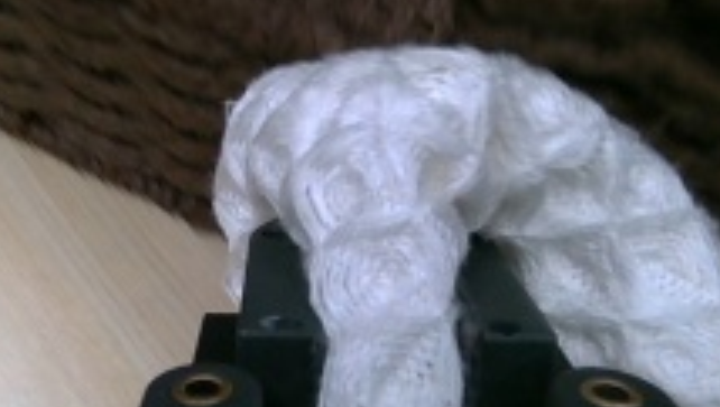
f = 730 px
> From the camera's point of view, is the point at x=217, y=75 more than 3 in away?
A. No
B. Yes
B
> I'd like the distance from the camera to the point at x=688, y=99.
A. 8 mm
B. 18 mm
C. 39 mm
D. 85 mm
D
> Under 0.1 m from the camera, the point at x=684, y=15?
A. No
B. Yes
B
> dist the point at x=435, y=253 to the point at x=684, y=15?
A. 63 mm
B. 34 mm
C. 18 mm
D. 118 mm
B
